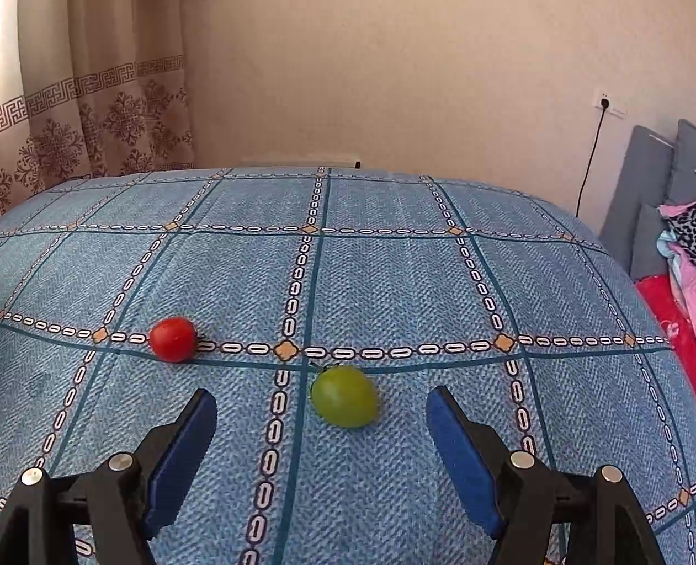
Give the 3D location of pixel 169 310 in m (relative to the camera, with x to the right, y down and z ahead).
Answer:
(-0.114, 0.017, 0.197)

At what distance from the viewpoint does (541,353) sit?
0.182 metres

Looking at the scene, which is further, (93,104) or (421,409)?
(93,104)

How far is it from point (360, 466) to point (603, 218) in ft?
5.214

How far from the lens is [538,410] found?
0.504 feet

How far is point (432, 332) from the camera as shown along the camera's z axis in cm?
19.6

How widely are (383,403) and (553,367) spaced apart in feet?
0.359

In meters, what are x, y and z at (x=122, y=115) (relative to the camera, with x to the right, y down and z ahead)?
(-0.537, -0.422, 0.624)

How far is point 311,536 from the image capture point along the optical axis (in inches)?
4.34

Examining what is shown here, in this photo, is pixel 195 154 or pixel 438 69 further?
pixel 195 154

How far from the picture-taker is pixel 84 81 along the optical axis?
0.475 metres

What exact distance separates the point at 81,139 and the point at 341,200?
59.6 cm

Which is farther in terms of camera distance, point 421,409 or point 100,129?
point 100,129

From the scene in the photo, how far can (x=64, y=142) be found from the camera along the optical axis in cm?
46.1

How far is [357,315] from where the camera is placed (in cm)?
20.6

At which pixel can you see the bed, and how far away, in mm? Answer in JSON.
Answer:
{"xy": [380, 281], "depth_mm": 232}

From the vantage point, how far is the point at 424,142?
1081mm

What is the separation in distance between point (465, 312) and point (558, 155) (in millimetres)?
1224
